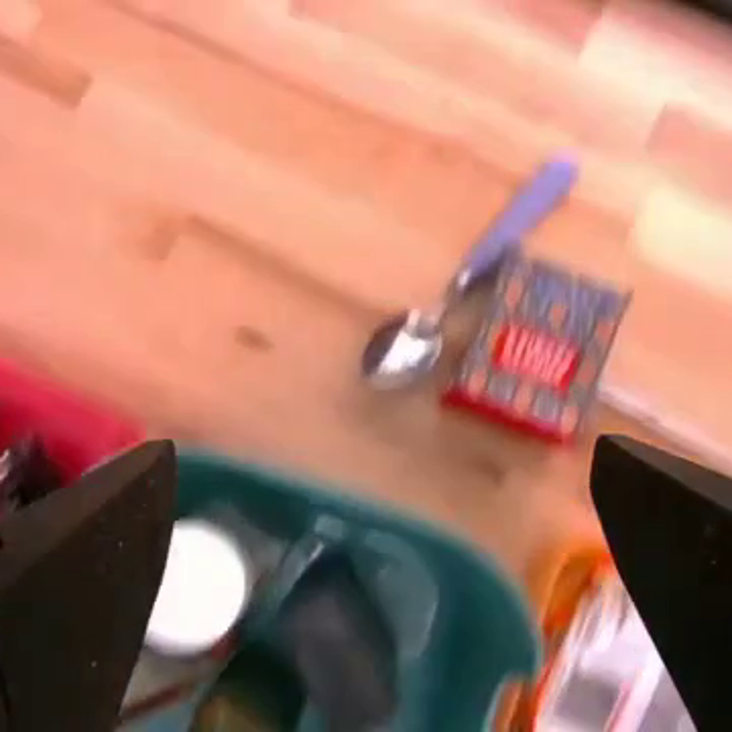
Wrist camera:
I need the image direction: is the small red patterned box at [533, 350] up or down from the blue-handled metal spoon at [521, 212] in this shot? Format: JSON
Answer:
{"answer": "down"}
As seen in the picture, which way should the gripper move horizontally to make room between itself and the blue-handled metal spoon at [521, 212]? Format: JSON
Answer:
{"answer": "left"}
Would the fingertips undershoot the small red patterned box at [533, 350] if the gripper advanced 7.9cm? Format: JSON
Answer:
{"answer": true}
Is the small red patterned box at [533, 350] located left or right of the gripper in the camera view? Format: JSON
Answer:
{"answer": "right"}
